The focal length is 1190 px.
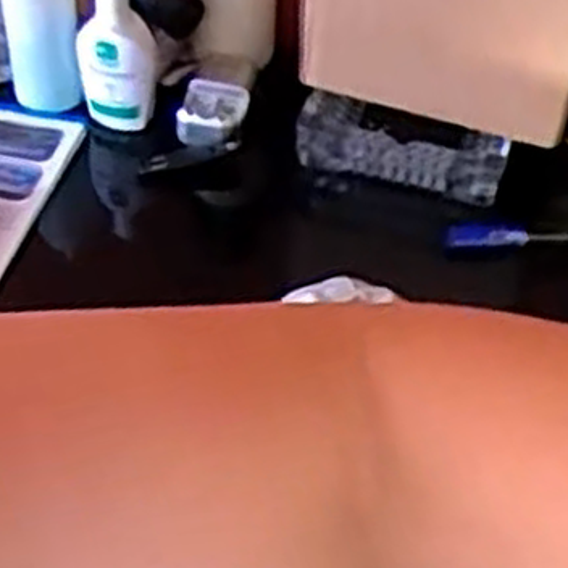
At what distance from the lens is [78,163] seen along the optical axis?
0.929 metres

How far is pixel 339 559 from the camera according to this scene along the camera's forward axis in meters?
0.302

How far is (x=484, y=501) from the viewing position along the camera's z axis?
29.1 centimetres

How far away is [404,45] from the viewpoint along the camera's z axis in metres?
0.824

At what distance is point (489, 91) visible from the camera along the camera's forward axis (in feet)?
2.682

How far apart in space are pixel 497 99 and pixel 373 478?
1.860ft

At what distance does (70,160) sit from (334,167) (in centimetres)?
20.1

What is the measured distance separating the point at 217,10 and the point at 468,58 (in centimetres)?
22.5

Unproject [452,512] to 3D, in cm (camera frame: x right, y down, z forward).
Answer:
(4.2, 5.7, 29.4)

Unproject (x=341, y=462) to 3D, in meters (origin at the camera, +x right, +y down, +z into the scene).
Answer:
(0.014, 0.044, 0.290)

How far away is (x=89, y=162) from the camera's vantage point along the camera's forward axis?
92.9cm

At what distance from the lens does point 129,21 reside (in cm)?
87.3

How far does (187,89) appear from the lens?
0.912 meters

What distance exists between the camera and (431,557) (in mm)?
300

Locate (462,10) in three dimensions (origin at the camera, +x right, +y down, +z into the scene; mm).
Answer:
(116, -176, 783)
